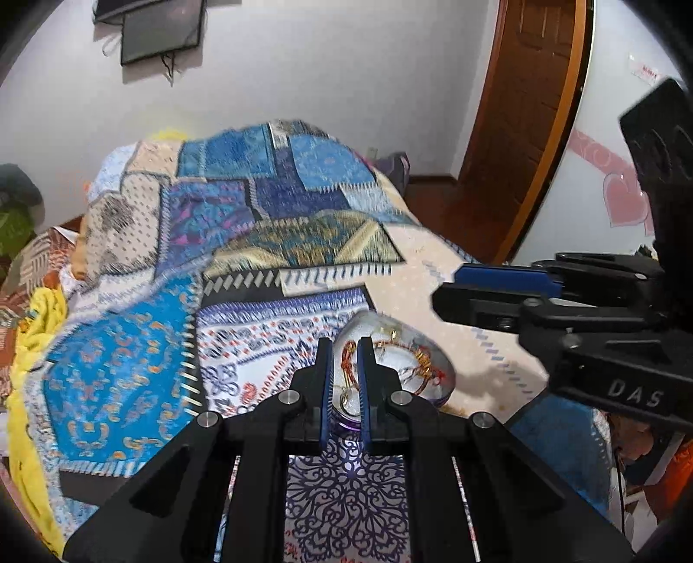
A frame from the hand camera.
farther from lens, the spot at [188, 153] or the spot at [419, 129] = spot at [419, 129]
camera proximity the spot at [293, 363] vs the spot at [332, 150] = spot at [293, 363]
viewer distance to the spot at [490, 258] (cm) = 145
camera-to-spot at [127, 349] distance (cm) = 18
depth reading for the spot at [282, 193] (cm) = 56
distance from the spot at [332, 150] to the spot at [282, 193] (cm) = 22
